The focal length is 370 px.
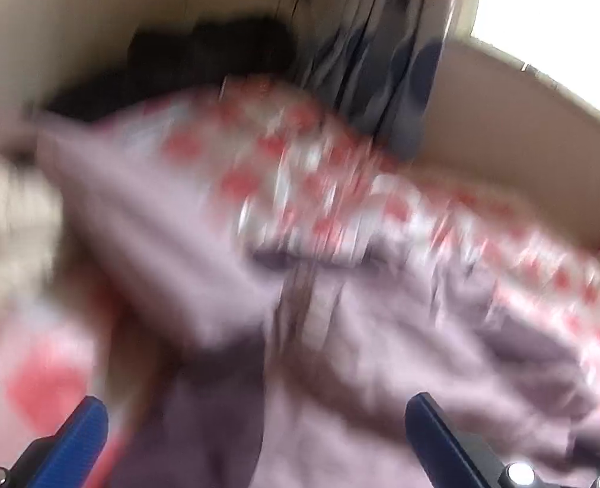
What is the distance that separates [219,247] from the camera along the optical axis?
12.66 inches

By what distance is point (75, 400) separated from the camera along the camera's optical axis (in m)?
0.202

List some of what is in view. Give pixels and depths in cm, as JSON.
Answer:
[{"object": "red-checked cover", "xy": [373, 186], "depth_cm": 70.4}]

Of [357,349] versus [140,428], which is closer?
[140,428]

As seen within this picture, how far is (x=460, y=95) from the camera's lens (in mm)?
859

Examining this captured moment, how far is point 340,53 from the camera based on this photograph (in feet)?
2.676

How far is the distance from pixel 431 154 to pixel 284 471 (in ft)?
3.006

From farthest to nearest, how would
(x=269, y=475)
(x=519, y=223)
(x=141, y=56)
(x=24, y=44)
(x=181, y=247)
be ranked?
(x=519, y=223) > (x=141, y=56) > (x=24, y=44) > (x=181, y=247) > (x=269, y=475)

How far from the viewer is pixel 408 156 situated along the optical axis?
0.918 metres

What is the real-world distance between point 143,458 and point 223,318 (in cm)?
13.0

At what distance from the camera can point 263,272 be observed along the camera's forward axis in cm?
43.3

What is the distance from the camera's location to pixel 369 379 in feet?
1.065

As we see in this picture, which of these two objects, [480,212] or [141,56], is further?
[480,212]

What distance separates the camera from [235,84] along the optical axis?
690 mm

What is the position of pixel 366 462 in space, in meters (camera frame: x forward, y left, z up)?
(0.246, -0.057, -0.169)

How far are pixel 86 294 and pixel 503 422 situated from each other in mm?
437

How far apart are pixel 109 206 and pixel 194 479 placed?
0.219 metres

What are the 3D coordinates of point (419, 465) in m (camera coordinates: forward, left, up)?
(0.260, -0.110, -0.185)
